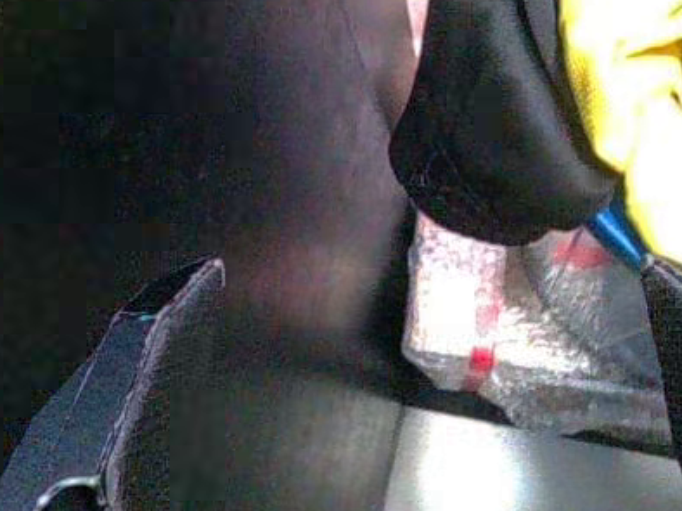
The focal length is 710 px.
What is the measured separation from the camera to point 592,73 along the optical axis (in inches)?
6.73

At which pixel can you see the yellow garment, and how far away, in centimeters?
(646, 75), 16.4 centimeters

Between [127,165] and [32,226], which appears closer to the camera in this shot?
[32,226]

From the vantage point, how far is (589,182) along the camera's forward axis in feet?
0.613

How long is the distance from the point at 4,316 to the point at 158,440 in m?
0.079

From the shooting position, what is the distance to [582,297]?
448 millimetres

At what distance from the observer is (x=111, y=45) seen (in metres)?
0.167

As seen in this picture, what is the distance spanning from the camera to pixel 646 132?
169 mm

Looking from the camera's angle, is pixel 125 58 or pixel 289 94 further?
pixel 289 94

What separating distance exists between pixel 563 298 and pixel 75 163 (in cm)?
36.5

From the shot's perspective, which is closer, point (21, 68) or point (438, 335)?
point (21, 68)

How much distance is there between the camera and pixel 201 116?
0.222 m

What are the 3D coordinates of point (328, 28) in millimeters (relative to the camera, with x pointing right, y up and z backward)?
(-6, 110, -339)

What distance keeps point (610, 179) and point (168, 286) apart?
12.7 centimetres

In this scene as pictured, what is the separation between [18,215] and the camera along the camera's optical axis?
0.147 m

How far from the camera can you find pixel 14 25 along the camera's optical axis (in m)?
0.136

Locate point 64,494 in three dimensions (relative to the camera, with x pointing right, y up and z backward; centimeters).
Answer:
(-2.7, -2.3, -7.0)

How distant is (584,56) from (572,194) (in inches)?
1.52
